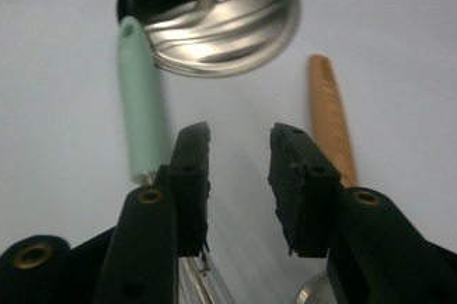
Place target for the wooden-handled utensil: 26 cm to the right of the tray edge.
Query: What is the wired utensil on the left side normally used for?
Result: It is normally used for beating or mixing ingredients such as eggs, cream or batter.
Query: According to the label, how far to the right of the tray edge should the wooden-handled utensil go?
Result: It should go 26 cm to the right of the tray edge.
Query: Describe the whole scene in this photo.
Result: A dark two-fingered gripper is held open over a plain, pale surface. A whisk with a mint green handle lies on the left, and a utensil with a wooden handle lies on the right. A shiny, rounded metal object with something black beside it is partly visible at the top.
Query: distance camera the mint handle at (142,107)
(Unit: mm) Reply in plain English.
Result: Looks like 190 mm.
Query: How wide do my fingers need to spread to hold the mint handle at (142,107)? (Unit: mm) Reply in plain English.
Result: Approximately 28 mm.
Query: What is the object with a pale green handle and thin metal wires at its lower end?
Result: It looks like a kitchen whisk.
